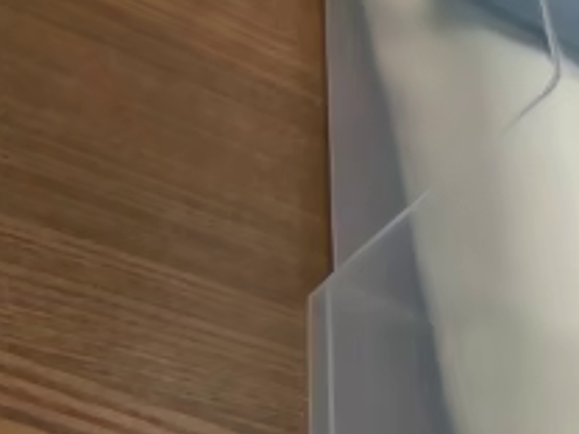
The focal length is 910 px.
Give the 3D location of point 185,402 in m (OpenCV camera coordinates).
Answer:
(-0.027, 0.046, 0.226)

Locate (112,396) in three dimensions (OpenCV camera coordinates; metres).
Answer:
(-0.043, 0.043, 0.215)

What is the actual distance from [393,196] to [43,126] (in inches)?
3.77

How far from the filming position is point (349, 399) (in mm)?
238

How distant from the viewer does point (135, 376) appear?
22.1 centimetres

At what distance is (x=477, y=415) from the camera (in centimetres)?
19.3

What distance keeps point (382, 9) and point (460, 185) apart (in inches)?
3.19

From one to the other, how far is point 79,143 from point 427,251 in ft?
0.315

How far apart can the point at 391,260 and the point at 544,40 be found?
0.219ft

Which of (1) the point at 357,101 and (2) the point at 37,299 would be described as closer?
(2) the point at 37,299

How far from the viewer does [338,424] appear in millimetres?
240

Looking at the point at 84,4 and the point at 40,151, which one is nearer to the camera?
the point at 40,151

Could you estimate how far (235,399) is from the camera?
0.235m

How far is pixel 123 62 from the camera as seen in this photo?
264 mm

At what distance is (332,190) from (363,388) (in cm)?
7.5

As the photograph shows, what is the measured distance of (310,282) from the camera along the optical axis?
269mm

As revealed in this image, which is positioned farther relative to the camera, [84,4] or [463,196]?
[84,4]

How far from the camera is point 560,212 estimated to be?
18.5 cm

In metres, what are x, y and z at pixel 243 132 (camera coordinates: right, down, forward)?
(-0.015, -0.026, 0.280)

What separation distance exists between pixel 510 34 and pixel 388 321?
0.076 m

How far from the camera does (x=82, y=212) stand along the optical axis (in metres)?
0.233
